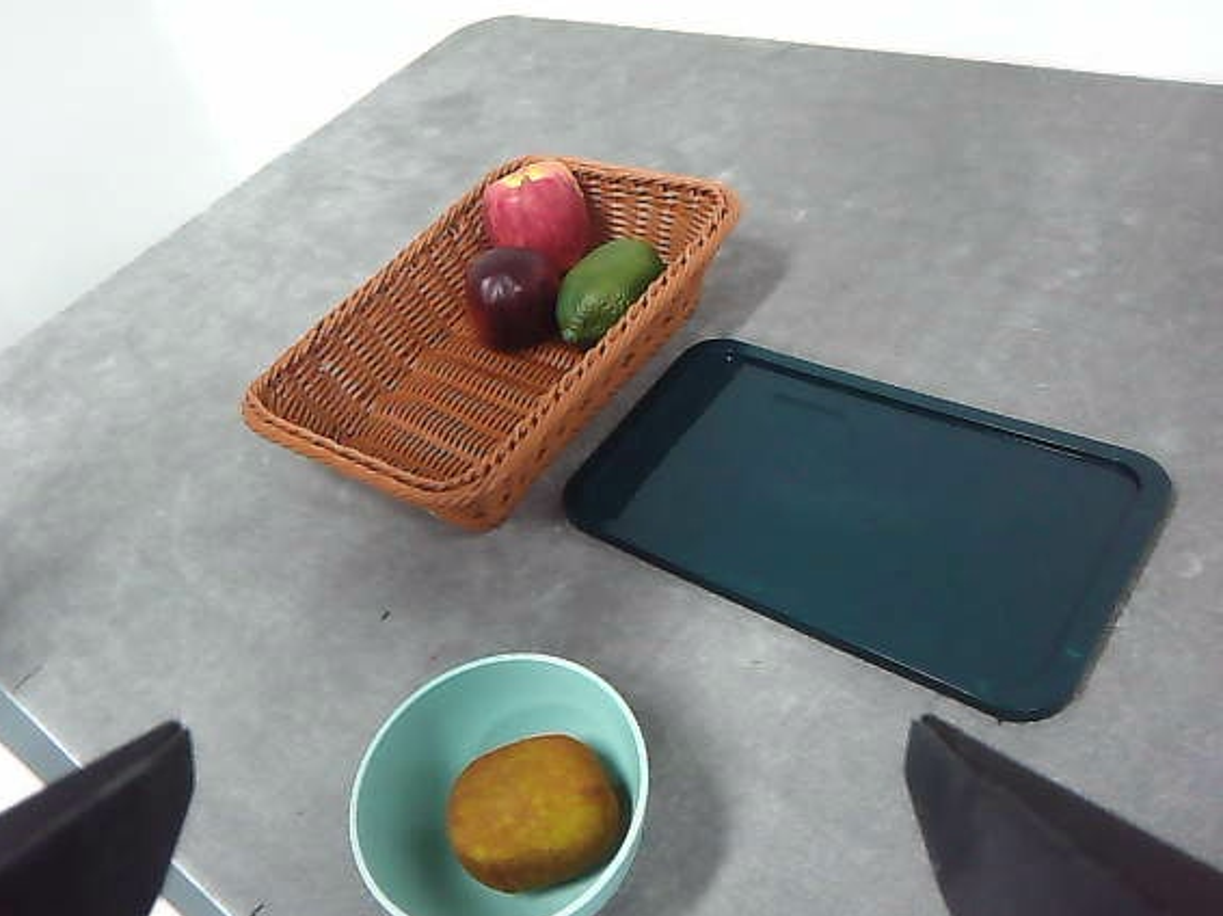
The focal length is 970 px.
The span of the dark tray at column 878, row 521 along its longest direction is 11 in.
